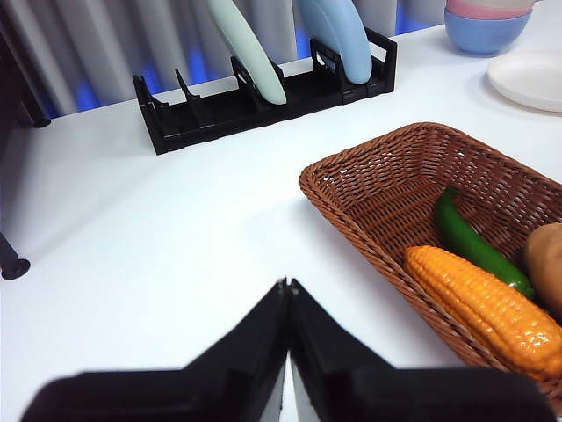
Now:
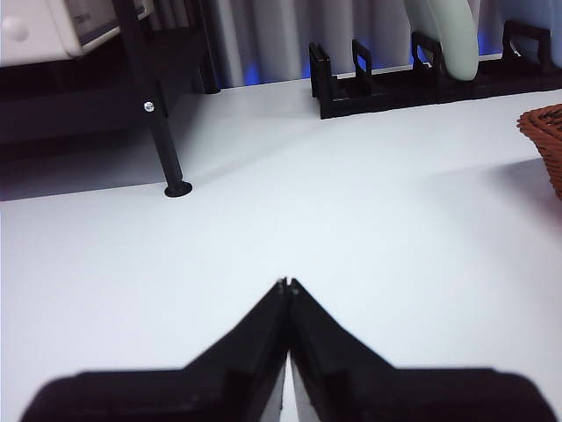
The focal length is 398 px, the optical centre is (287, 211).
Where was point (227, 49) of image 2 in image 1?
[49, 78]
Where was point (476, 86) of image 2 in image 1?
[290, 107]
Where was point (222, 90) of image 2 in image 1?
[53, 120]
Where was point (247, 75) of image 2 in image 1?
[78, 98]
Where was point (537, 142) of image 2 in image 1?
[310, 199]
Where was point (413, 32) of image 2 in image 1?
[231, 57]
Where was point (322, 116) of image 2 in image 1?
[157, 152]
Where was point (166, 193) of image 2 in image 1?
[4, 277]
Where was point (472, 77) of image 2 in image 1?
[284, 101]
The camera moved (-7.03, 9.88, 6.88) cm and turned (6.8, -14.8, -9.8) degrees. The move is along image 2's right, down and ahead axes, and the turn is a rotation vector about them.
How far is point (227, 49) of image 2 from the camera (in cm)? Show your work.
Same point in image 1: (49, 78)
Lens distortion: small
Without the rotation = (49, 78) rotated by (-6.8, 14.8, 9.8) degrees = (195, 114)
Disparity in y = 114 - 49 = 65 px
Pixels from centre = 114 - 211 = -97 px
Depth = (focal length × move down - pixels from centre × move ahead) / disparity = (398 × 9.88 - (-97) × 6.88) / 65 = (3932.24 - (-667.36)) / 65 = 4599.6 / 65 = 70.8 cm
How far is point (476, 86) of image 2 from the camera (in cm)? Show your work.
Same point in image 1: (290, 107)
Lens distortion: small
Without the rotation = (290, 107) rotated by (-6.8, 14.8, 9.8) degrees = (408, 164)
Disparity in y = 164 - 86 = 78 px
Pixels from centre = 164 - 211 = -47 px
Depth = (focal length × move down - pixels from centre × move ahead) / disparity = (398 × 9.88 - (-47) × 6.88) / 78 = (3932.24 - (-323.36)) / 78 = 4255.6 / 78 = 54.6 cm
